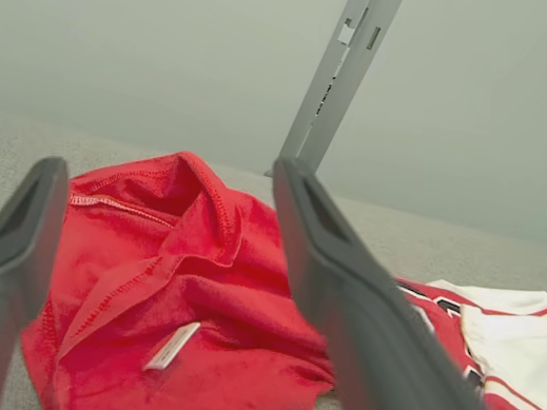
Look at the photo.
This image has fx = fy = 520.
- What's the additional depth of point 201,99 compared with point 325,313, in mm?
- Around 713mm.
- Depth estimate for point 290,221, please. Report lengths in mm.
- Around 98mm.
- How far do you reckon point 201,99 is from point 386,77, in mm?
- Around 295mm.
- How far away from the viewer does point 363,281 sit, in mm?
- Around 81mm.
